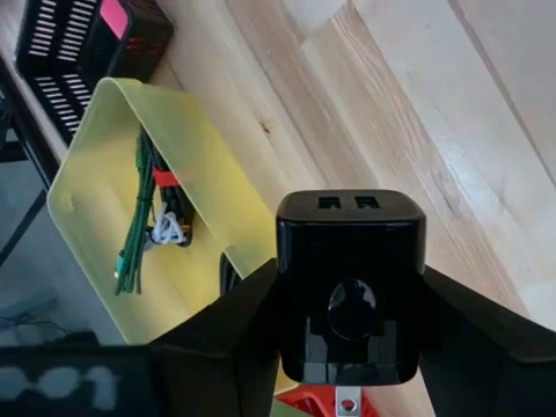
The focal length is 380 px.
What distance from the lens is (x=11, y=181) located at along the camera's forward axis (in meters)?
2.652

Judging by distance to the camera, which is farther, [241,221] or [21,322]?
[21,322]

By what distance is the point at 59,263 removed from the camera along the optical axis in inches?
100.90

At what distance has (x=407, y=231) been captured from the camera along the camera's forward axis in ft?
0.232

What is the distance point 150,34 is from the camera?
11.81 inches

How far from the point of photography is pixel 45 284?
2.782 meters

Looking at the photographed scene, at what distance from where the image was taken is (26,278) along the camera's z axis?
9.680 ft

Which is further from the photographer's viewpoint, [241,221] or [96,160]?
[96,160]

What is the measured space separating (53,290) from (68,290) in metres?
0.228

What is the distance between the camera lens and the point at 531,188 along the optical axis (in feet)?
0.627

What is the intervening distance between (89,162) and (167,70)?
4.49 inches

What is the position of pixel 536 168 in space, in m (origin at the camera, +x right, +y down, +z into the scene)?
(0.139, -0.022, 0.188)

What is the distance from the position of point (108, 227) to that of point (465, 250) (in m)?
0.345

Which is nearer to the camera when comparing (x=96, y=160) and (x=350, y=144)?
(x=350, y=144)

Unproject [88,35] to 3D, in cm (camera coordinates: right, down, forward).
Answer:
(-17.8, -16.4, 37.3)

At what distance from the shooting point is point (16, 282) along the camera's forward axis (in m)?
3.072

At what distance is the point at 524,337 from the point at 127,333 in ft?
1.218

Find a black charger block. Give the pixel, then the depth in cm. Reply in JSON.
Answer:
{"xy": [345, 278], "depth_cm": 7.3}
